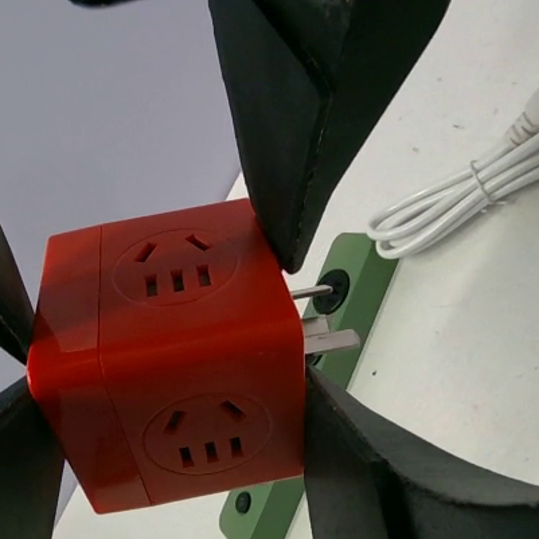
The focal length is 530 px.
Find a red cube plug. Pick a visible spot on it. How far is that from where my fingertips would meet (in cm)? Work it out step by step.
Where the fingertips would meet: at (189, 373), depth ≈ 14.9 cm
Red cube plug: at (171, 368), depth ≈ 11.0 cm
Forward = object depth - fingertip depth = 11.0 - 14.9 = -3.9 cm
Right of the fingertips ≈ -0.2 cm
Down from the fingertips ≈ -0.6 cm
Total distance = sqrt(forward^2 + right^2 + down^2) = sqrt((-3.9)^2 + (-0.2)^2 + (-0.6)^2) = 4.0 cm
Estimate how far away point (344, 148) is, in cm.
10.0
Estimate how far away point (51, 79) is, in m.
0.57
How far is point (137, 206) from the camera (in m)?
0.66
